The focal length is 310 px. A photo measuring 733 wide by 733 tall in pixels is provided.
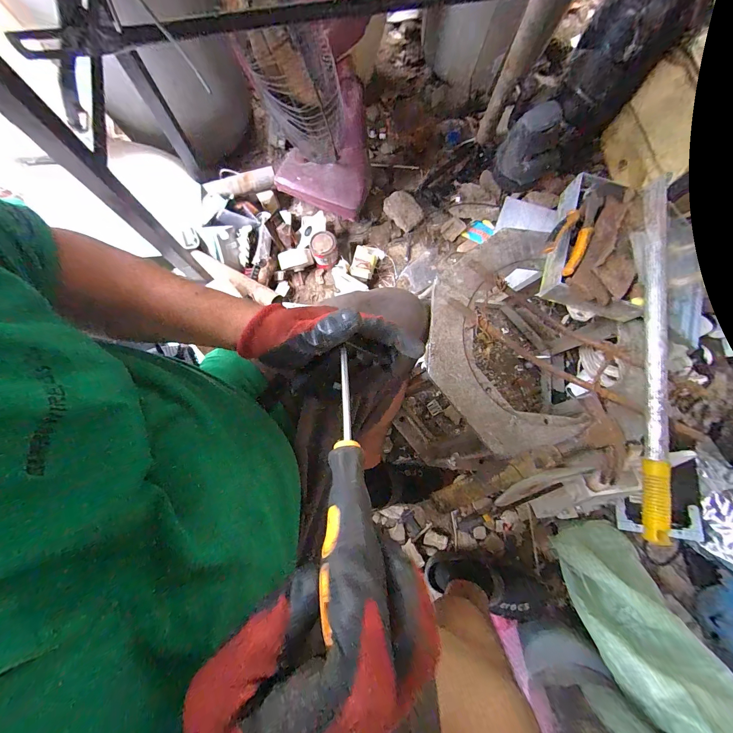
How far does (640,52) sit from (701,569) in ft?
4.198

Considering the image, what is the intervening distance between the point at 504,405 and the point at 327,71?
813 mm

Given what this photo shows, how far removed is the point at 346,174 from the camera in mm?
853

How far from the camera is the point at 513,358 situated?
2.902 ft

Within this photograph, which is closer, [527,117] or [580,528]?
[580,528]

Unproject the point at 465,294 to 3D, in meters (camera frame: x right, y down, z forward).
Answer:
(0.168, -0.123, 0.531)

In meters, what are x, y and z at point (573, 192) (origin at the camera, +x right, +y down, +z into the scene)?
(0.354, -0.297, 0.532)

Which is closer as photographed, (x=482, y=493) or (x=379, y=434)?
(x=482, y=493)

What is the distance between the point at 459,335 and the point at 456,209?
61.0 centimetres

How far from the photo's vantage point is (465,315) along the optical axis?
521 millimetres

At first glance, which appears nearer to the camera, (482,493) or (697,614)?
(482,493)

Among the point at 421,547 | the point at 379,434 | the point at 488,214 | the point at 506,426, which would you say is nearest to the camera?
the point at 506,426

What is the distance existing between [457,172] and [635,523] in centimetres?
108.4

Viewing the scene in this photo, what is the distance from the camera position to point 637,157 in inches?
33.79

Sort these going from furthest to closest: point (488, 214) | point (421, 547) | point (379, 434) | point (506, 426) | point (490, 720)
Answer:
point (488, 214) > point (421, 547) > point (379, 434) > point (506, 426) > point (490, 720)

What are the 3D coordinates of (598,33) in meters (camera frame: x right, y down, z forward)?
(0.615, -0.882, 0.826)

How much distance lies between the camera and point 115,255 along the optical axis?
0.974ft

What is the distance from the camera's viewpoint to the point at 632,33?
77.6 cm

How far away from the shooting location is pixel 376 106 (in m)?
1.049

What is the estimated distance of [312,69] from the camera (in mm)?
696

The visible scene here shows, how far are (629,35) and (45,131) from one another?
4.086ft

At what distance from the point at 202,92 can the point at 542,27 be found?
0.831 metres

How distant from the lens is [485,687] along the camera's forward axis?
32.8cm
